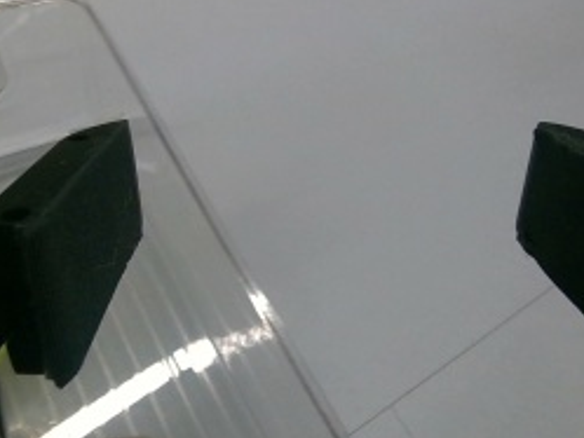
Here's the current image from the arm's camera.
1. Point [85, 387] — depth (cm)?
About 18.7 cm
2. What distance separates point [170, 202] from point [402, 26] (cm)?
About 20.9 cm
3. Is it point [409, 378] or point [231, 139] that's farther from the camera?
Point [231, 139]
